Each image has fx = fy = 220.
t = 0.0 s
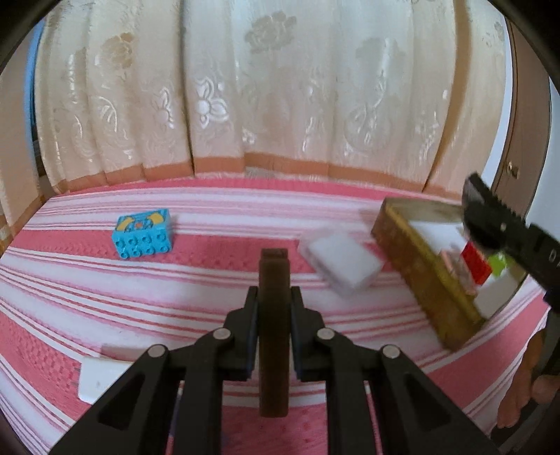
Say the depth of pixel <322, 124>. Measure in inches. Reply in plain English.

As far as I can tell, pixel <322, 124> is 12.4 inches from the camera.

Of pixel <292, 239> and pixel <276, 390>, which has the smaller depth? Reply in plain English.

Between pixel <276, 390> and pixel <292, 239>, the nearer to the camera turns out to be pixel <276, 390>.

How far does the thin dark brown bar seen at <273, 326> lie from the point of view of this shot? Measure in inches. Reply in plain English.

Seen from the camera, the thin dark brown bar seen at <273, 326> lies at a depth of 3.9 inches.

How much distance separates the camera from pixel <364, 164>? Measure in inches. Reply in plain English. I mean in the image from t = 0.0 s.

Pixel <364, 164> has a depth from the camera of 14.8 inches.

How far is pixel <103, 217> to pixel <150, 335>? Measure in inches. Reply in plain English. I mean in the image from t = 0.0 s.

The real-world distance between pixel <103, 217> and pixel <150, 335> is approximately 8.8 inches.

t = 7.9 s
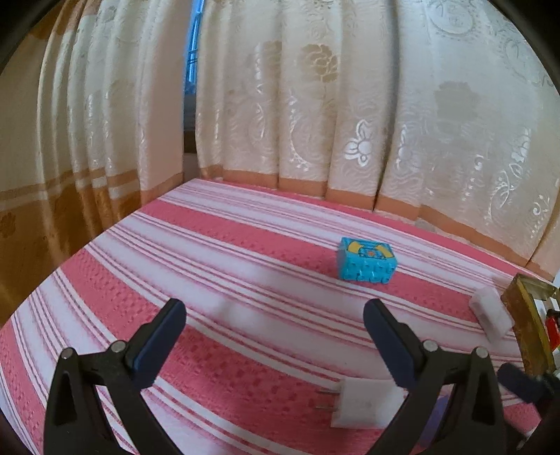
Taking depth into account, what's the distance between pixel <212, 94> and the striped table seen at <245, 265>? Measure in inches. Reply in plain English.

The segment joining pixel <212, 94> and the striped table seen at <245, 265> has a length of 13.9 inches.

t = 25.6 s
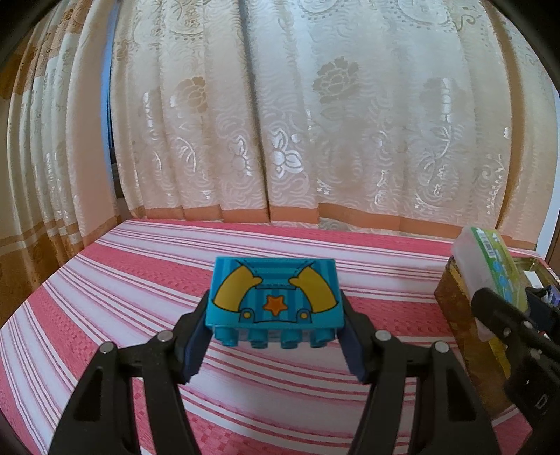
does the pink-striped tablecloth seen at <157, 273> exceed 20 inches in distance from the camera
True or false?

False.

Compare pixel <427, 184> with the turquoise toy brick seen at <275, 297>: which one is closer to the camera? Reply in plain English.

Of pixel <427, 184> and the turquoise toy brick seen at <275, 297>, the one in front from the camera's view is the turquoise toy brick seen at <275, 297>.

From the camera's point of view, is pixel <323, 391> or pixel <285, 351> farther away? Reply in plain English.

Measured from the camera, the farther of pixel <285, 351> and pixel <323, 391> is pixel <285, 351>.

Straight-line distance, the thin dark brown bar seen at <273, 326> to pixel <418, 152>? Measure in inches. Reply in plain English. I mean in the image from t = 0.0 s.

The 3D distance between the thin dark brown bar seen at <273, 326> and pixel <418, 152> comes to 18.7 inches.

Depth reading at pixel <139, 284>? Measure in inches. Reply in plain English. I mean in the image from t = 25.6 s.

In camera coordinates, pixel <139, 284> has a depth of 10.0 inches.

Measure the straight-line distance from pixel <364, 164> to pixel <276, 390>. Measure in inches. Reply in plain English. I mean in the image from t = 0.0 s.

From pixel <364, 164> to pixel <276, 390> it is 16.0 inches.

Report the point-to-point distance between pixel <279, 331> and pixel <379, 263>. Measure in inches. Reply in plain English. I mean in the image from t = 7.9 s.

Between pixel <279, 331> and pixel <379, 263>, the distance is 5.0 inches.

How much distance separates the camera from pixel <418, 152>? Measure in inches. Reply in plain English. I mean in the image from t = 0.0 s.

Pixel <418, 152> has a depth from the camera of 14.3 inches.

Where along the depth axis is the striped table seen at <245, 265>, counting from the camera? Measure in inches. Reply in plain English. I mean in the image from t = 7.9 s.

Looking through the camera, the striped table seen at <245, 265> is about 9.2 inches away.

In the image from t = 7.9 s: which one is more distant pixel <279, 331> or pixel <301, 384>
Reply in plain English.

Between pixel <279, 331> and pixel <301, 384>, the more distant from the lens is pixel <279, 331>.

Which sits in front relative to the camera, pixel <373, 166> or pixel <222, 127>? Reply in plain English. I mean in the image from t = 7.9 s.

In the depth comparison of pixel <373, 166> and pixel <222, 127>, the closer one is pixel <373, 166>.

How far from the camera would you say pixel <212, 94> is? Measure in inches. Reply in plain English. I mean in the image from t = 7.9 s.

The camera sees pixel <212, 94> at a depth of 13.7 inches.

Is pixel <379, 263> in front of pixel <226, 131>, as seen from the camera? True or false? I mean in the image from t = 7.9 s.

True.

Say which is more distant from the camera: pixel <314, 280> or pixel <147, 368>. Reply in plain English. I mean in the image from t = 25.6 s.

Between pixel <147, 368> and pixel <314, 280>, the one that lies farther from the camera is pixel <314, 280>.

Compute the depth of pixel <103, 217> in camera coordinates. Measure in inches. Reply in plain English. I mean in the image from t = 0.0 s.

Pixel <103, 217> sits 9.7 inches from the camera.

